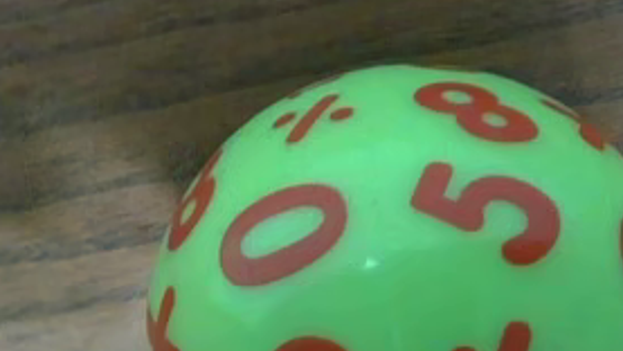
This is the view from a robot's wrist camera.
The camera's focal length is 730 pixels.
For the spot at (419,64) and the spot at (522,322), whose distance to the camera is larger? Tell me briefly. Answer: The more distant is the spot at (419,64).
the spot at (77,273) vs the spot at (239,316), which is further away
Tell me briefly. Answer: It would be the spot at (77,273).
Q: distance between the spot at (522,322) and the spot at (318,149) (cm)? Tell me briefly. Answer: Around 2.6 centimetres, point to point.
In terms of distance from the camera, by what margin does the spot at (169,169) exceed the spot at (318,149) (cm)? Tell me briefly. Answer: Around 5.5 centimetres, I think.
